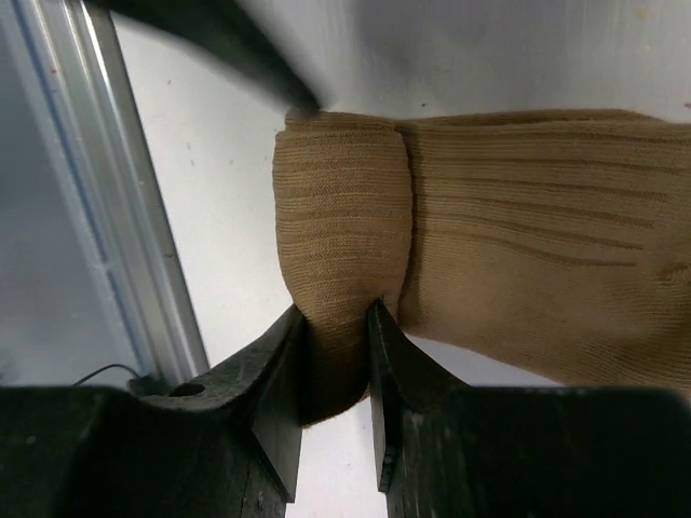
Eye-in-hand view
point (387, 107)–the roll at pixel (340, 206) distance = 4.0 centimeters
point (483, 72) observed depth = 11.7 centimeters
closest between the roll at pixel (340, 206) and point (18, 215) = The roll at pixel (340, 206)
